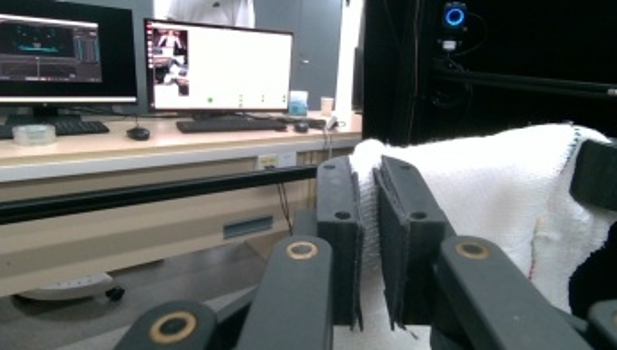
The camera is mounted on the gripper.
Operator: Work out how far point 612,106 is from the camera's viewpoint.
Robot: 96.7 cm.
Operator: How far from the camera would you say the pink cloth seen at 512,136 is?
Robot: Not in frame.
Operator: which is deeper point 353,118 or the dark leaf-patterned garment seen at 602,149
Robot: Can't see any dark leaf-patterned garment.
